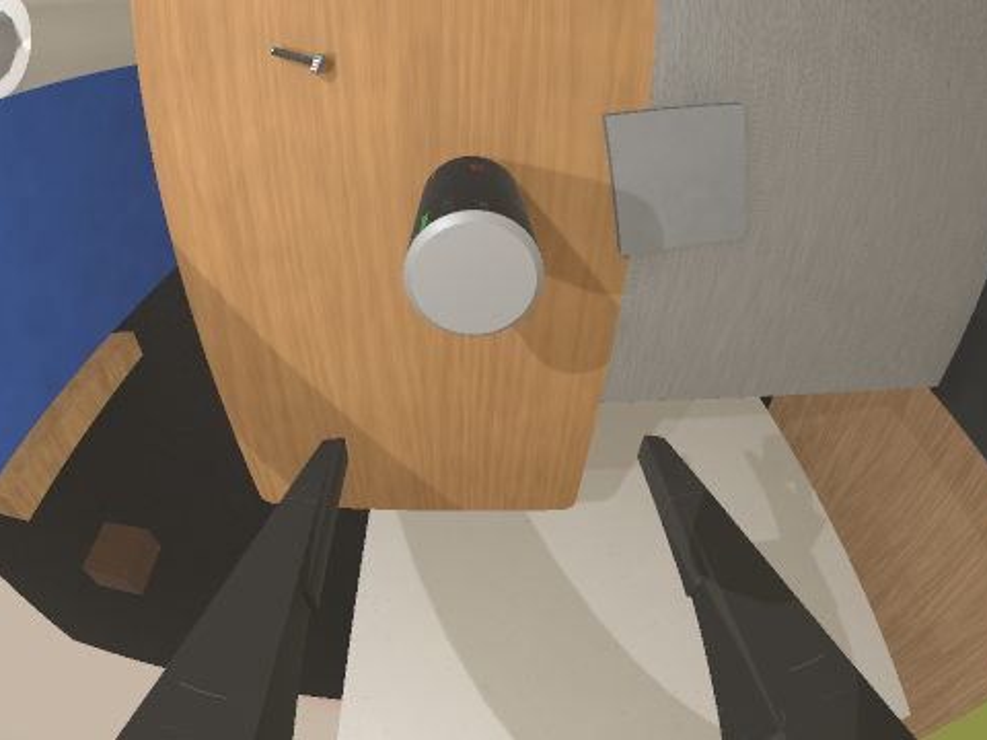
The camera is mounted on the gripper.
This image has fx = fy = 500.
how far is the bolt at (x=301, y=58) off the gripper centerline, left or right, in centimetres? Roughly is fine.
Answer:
10 cm left
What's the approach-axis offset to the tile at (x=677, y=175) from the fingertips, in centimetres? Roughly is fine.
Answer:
24 cm
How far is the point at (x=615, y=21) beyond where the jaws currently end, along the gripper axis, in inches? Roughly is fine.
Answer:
10 in
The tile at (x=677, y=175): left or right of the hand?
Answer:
right
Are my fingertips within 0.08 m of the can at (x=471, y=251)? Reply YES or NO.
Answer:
NO
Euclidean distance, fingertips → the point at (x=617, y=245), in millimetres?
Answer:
273 mm
